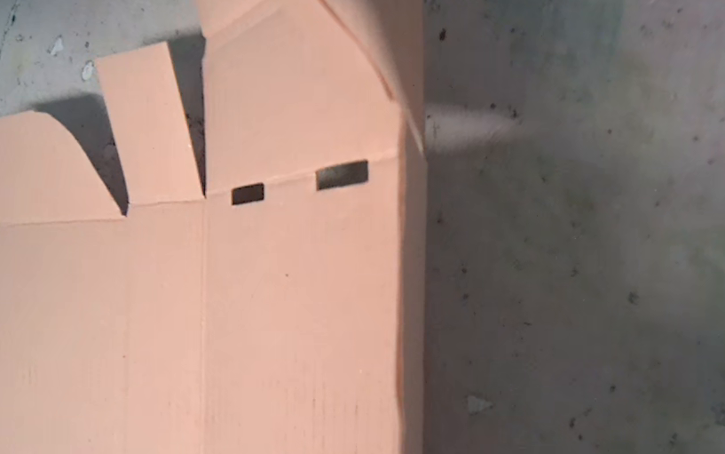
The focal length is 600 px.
Along the viewing direction, how far away is the spot at <717, 190>?
(A) 126 millimeters
(B) 76 millimeters
-> (A)
Estimate the distance from the camera to the spot at <99, 426>.
(A) 443 millimeters
(B) 635 millimeters
(C) 215 millimeters
(D) 308 millimeters
-> (C)
Between the spot at <202, 3> and the spot at <586, 193>, how far is it?
(A) 65 millimeters
(B) 252 millimeters
(C) 128 millimeters
-> (C)
What's the 3D distance the spot at <99, 426> to the spot at <717, 190>?
(A) 80 millimeters
(B) 50 millimeters
(C) 128 millimeters
(D) 205 millimeters
-> (D)
closer to camera: the spot at <606, 286> or the spot at <127, 370>?
(A) the spot at <127, 370>
(B) the spot at <606, 286>
-> (B)
Say how far the spot at <127, 370> is from the spot at <606, 286>.
(A) 159 millimeters
(B) 85 millimeters
-> (A)
For this photo, is the spot at <202, 3> or the spot at <586, 193> closer to the camera?
(A) the spot at <586, 193>
(B) the spot at <202, 3>
-> (A)
